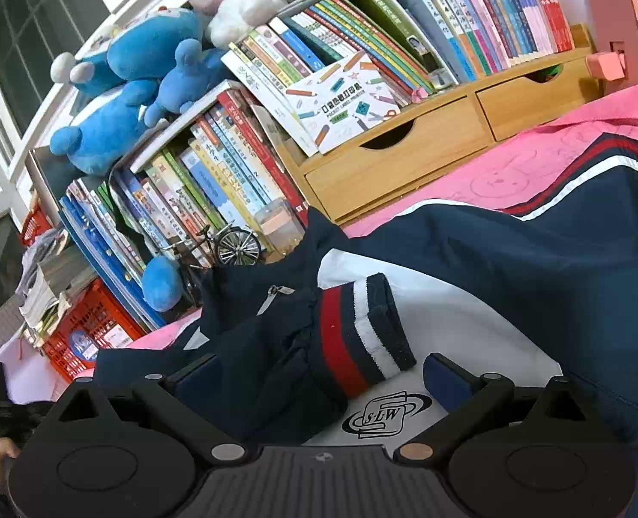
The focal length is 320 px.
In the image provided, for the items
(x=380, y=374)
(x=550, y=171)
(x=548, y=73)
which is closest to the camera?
(x=380, y=374)

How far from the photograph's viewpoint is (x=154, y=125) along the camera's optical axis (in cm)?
40.6

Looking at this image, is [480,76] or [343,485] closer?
[343,485]

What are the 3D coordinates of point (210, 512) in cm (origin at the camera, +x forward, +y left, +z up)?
(3.7, 1.8, -4.0)

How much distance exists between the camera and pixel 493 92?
312 mm

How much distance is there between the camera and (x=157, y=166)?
1.373ft

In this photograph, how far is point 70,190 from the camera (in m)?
0.390

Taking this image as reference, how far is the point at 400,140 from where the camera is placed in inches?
14.10

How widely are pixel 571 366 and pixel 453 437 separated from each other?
0.250ft

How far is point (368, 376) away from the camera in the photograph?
0.500 feet

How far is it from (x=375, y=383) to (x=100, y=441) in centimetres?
13.1

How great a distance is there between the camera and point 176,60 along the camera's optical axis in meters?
0.351

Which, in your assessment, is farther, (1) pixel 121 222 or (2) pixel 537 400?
(1) pixel 121 222

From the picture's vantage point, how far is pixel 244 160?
1.382 feet

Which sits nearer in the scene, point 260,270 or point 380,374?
point 380,374

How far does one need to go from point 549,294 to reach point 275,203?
0.353 m

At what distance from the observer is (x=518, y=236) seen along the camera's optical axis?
15.6 cm

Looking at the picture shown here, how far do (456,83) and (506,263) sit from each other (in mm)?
317

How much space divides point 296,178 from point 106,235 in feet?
1.028

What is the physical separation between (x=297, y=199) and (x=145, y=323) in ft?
1.091

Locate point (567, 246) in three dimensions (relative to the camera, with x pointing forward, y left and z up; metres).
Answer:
(0.134, -0.132, 0.009)

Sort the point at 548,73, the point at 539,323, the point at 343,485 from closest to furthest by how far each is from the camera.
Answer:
the point at 343,485 → the point at 539,323 → the point at 548,73

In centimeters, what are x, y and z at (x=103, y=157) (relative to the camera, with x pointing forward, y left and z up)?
(40.0, 33.2, 16.4)
